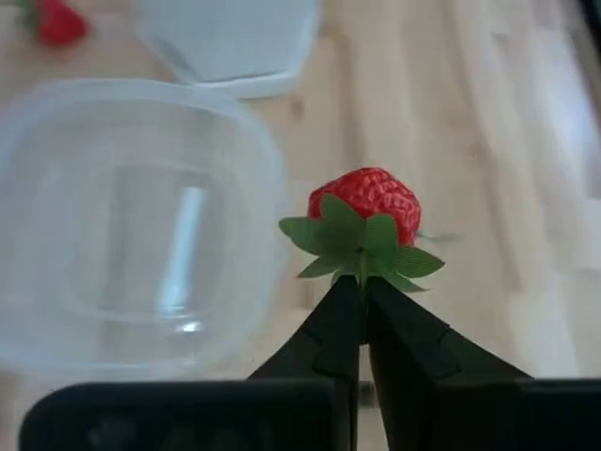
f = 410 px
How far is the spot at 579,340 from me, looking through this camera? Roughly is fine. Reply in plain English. Maybe 28 centimeters.
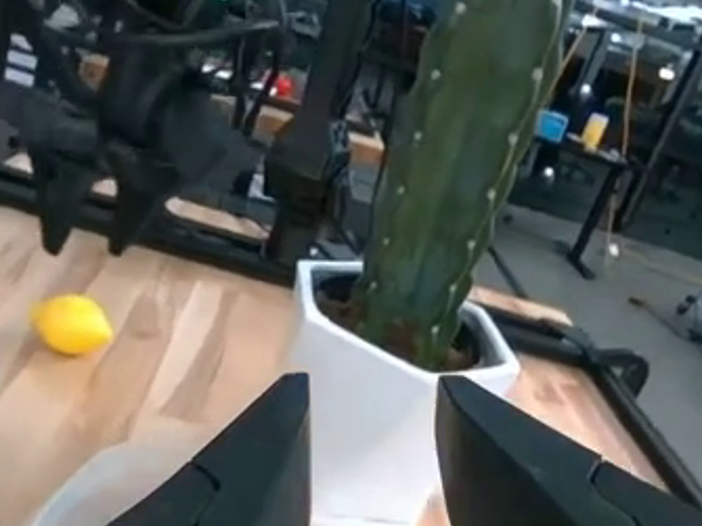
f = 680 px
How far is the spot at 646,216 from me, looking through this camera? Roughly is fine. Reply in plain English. Maybe 513 centimeters.
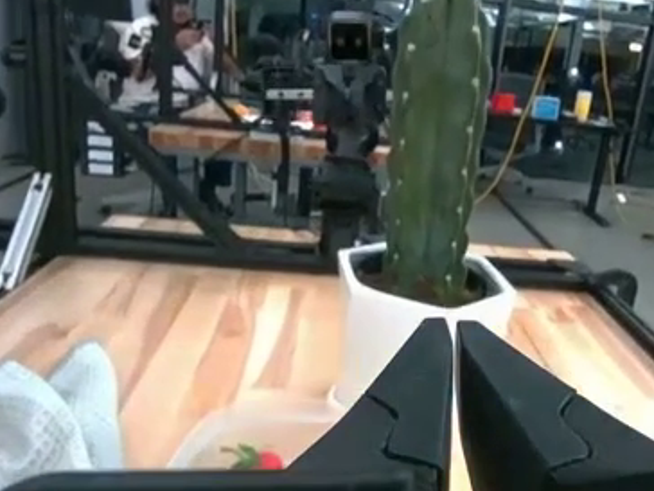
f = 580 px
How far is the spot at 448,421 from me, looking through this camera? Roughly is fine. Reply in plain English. Maybe 7 centimeters.
